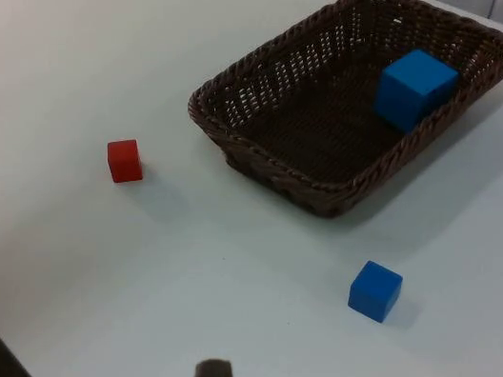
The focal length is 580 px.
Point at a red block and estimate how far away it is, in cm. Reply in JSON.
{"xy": [124, 161], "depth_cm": 57.2}
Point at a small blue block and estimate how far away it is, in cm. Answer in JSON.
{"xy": [375, 289], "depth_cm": 44.1}
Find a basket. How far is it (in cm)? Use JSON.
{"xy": [279, 170], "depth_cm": 49.2}
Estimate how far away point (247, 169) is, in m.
0.563
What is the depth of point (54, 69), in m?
0.730
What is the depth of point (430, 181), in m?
0.560
